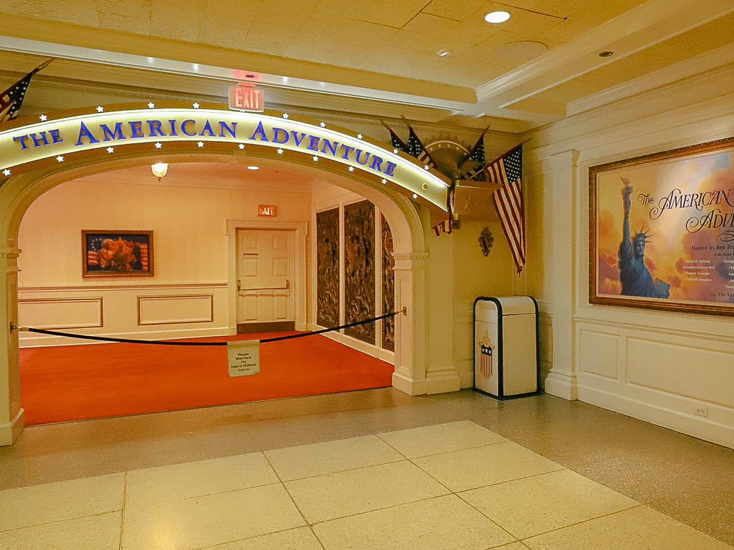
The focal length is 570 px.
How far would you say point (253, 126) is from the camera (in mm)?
5020

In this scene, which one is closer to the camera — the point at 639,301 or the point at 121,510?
the point at 121,510

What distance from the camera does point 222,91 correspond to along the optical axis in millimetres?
5217

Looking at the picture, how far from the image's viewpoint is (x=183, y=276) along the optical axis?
1053 cm

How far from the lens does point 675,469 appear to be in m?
3.80

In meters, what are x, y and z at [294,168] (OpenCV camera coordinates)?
(-0.70, -1.04, 5.63)

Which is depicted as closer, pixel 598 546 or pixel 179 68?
pixel 598 546

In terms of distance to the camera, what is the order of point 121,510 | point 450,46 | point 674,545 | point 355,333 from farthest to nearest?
1. point 355,333
2. point 450,46
3. point 121,510
4. point 674,545

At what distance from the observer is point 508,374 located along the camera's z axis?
591 cm

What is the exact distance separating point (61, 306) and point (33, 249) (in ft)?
3.26

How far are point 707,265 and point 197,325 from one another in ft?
28.2

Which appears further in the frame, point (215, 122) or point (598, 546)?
point (215, 122)

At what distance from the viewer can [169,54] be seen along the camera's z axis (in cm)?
445

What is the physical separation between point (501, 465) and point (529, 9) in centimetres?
314

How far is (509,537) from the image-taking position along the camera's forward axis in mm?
2974

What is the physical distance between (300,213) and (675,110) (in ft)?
25.6

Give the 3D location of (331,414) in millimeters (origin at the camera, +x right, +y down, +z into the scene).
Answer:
(-325, 1334, 5471)

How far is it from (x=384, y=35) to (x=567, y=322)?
11.3ft

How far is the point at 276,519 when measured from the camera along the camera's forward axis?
3.29 m

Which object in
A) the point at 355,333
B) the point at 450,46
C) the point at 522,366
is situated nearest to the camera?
the point at 450,46

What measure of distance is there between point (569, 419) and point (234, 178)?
7.58 m

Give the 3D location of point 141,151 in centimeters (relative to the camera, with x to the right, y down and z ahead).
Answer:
(-187, -104, 495)

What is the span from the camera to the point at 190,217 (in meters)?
10.6
